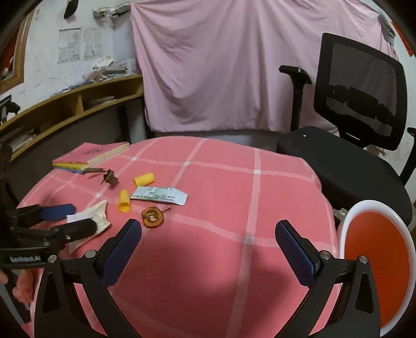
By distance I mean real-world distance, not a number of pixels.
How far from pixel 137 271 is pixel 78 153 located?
1.213 feet

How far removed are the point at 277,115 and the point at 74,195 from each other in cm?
91.6

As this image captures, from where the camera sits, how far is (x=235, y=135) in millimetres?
1004

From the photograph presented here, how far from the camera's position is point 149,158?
0.893 feet

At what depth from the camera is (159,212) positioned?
0.535 ft

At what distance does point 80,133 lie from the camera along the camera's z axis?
0.858m

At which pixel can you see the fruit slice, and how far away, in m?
(153, 218), 0.159 m

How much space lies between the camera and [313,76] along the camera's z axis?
0.617m

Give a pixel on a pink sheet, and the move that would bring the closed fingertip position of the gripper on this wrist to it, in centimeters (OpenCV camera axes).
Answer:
(233, 65), offset (15.2, -64.9, 61.8)

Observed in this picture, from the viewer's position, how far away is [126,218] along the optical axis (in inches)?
6.33

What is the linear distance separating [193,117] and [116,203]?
910mm

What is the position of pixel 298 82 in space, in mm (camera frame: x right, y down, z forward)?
(305, -303, 401)

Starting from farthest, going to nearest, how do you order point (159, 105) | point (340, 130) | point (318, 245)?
point (159, 105) → point (340, 130) → point (318, 245)

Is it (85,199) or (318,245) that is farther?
(85,199)

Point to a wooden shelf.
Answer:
(64, 109)

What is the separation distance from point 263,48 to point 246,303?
967mm

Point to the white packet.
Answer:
[91, 215]

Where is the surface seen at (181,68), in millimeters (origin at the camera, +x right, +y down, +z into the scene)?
(-158, -655, 829)

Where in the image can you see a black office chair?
(359, 124)

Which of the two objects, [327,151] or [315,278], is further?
[327,151]

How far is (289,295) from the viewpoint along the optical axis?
3.46 inches

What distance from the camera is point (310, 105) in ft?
2.296
